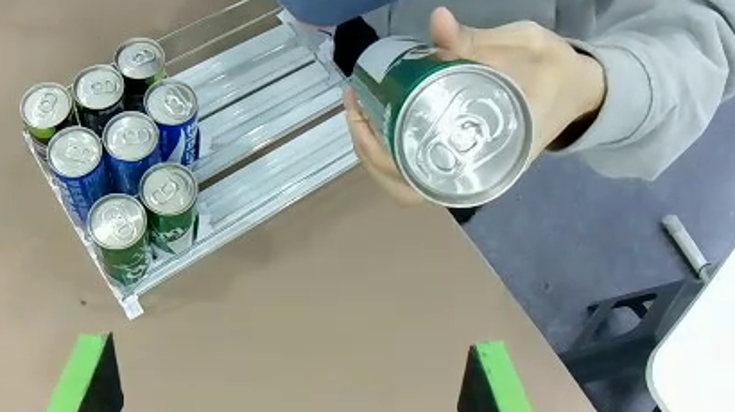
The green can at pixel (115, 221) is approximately 1.8 inches in width.
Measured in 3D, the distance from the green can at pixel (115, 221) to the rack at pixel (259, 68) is 12.7 inches.
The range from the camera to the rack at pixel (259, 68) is 31.3 inches.
